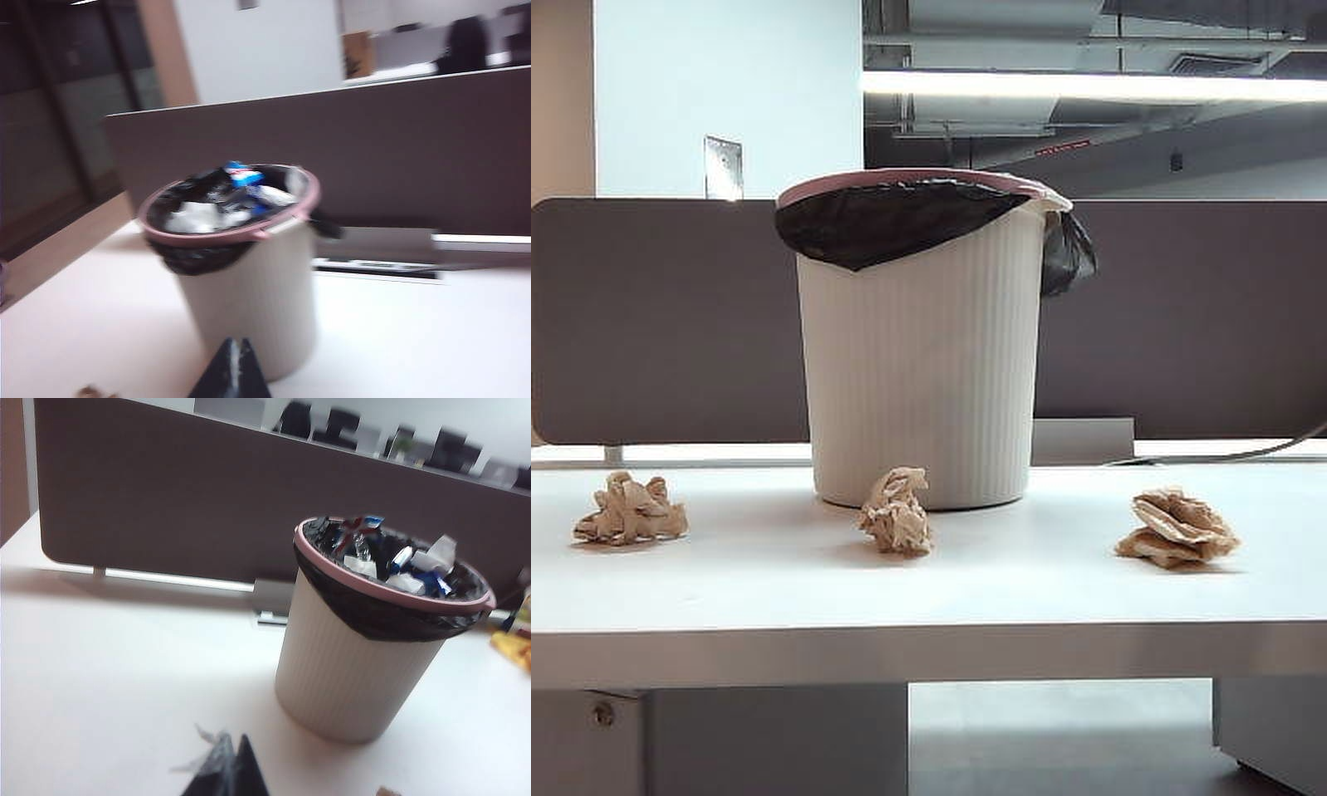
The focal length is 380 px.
Question: How far forward, along the gripper's axis, is the trash can at (x=357, y=654) from the tips of the jaws, in m? Just the number.
Answer: 0.297

Question: Estimate how far the trash can at (x=357, y=654) sits to the left or right of the gripper tips. [m]
Answer: 0.107 right

